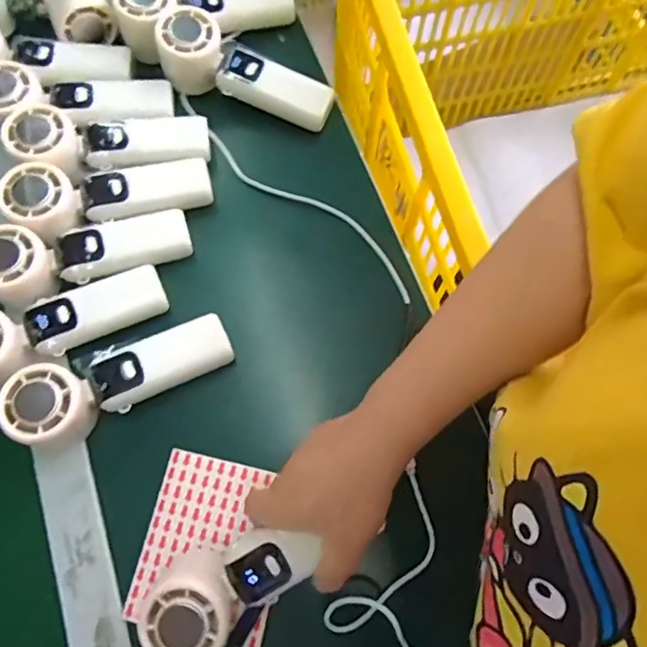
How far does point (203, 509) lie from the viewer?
16.08 inches

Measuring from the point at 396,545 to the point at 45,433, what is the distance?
0.26 m

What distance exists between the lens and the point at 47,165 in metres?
0.43

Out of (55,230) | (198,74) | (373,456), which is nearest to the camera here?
(373,456)

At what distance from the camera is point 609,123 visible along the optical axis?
9.63 inches

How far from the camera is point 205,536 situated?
0.40 m

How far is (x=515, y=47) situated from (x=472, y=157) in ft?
0.53

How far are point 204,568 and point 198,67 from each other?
0.41m

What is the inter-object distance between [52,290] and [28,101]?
6.45 inches

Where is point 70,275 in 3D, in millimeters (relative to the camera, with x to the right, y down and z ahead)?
(-204, -39, 432)

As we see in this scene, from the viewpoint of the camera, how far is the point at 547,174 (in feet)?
2.82

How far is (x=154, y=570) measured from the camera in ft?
1.29

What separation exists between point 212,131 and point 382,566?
0.40m

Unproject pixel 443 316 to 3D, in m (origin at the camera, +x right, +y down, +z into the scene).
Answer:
(0.072, -0.005, 0.326)

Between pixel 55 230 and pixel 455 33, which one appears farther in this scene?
pixel 455 33

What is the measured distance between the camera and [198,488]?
0.41 metres

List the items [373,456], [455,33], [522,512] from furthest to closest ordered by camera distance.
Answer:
1. [455,33]
2. [373,456]
3. [522,512]

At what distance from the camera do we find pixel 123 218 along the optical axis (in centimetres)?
45.2

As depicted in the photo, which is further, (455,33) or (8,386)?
(455,33)

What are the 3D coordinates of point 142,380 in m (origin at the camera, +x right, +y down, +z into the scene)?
(-0.137, 0.043, 0.407)

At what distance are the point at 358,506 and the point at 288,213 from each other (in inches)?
10.53

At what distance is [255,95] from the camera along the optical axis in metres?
0.49

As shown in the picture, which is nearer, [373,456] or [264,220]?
[373,456]
